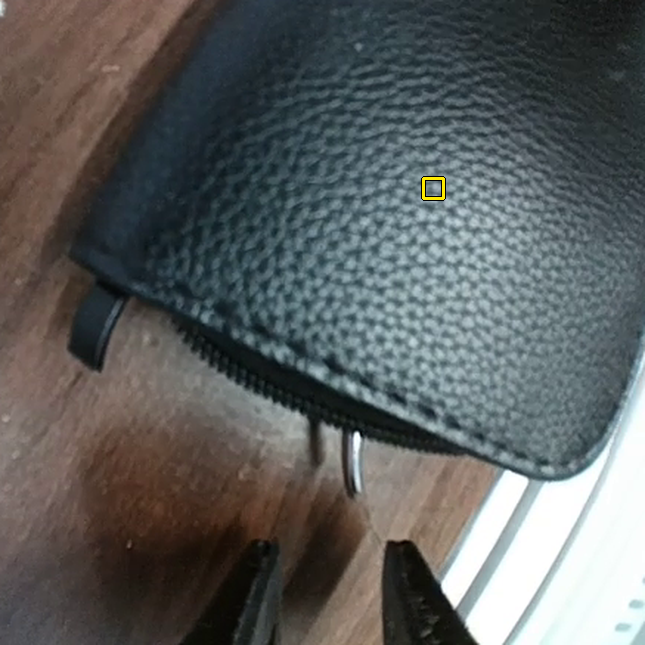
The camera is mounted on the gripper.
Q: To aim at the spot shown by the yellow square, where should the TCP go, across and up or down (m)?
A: 0.014m right, then 0.073m up
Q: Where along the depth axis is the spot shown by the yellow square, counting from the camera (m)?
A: 0.071m
